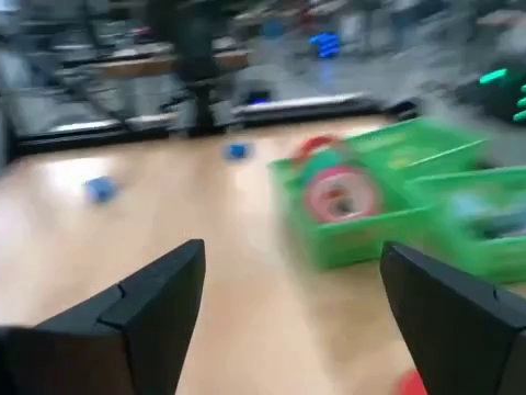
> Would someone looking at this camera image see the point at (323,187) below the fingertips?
no
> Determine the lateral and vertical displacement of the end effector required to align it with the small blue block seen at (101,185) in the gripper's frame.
23.6 cm left, then 9.9 cm down
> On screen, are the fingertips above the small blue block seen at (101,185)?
no
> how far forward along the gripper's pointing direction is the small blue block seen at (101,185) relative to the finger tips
36.5 cm
